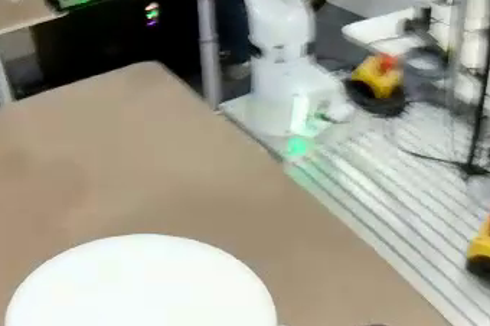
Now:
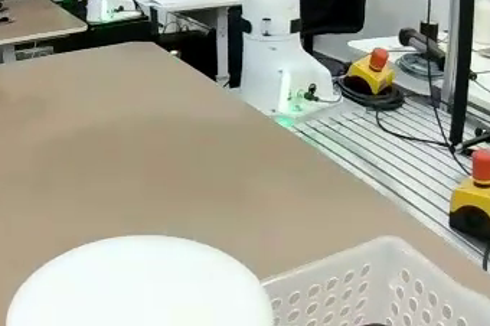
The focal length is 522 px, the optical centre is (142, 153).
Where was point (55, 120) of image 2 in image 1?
[95, 208]
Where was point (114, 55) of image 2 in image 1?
[125, 90]
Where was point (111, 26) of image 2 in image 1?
[91, 4]
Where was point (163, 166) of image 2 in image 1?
hidden
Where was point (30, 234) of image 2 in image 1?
out of view
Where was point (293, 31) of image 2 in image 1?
[306, 53]
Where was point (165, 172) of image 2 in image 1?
hidden
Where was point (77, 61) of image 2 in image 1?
[87, 101]
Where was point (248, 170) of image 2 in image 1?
[303, 279]
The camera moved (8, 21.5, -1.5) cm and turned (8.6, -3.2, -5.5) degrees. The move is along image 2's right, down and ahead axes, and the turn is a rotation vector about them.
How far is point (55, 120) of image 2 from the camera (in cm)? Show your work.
Same point in image 1: (95, 208)
Lens distortion: small
With the camera's turn undone = (95, 208) rotated by (-8.6, 3.2, 5.5) degrees = (114, 285)
Shift in y = 285 − 120 = 165 px
Pixels from centre = 285 − 153 = 132 px
Depth = (focal length × move down − pixels from centre × move ahead) / shift = (522 × 21.5 − 132 × (-1.5)) / 165 = (11223 − (-198)) / 165 = 11421 / 165 = 69.2 cm
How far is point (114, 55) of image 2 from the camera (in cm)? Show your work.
Same point in image 1: (125, 90)
Lens distortion: small
With the camera's turn undone = (125, 90) rotated by (-8.6, 3.2, 5.5) degrees = (157, 169)
Shift in y = 169 − 55 = 114 px
Pixels from centre = 169 − 153 = 16 px
Depth = (focal length × move down − pixels from centre × move ahead) / shift = (522 × 21.5 − 16 × (-1.5)) / 114 = (11223 − (-24)) / 114 = 11247 / 114 = 98.7 cm
